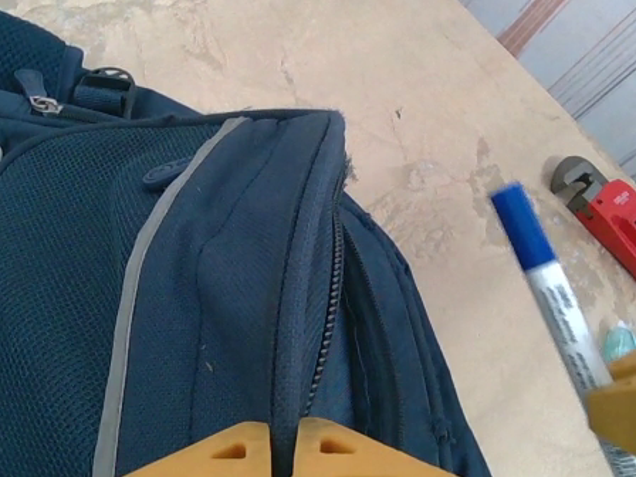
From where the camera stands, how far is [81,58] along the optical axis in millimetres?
292

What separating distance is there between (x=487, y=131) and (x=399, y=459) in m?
0.49

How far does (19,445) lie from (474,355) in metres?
0.30

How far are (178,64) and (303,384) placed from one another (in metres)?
0.36

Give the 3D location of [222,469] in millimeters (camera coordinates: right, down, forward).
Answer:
(-13, 31, 73)

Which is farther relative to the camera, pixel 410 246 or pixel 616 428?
pixel 410 246

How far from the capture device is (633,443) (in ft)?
0.56

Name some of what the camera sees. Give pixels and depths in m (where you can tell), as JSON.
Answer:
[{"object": "wrench", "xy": [629, 240], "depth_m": 0.510}, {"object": "marker", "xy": [572, 340]}]

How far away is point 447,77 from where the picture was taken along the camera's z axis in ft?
1.80

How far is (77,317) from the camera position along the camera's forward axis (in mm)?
202

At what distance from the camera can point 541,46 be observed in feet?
2.21

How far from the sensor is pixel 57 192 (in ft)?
0.73

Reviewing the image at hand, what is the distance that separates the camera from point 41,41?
10.89 inches

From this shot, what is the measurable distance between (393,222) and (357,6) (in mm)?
245

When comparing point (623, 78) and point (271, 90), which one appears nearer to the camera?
point (271, 90)

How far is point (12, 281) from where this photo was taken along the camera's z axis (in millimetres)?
203

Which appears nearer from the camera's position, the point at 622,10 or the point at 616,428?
the point at 616,428

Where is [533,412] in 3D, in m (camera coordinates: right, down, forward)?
(0.146, 0.118, 0.387)
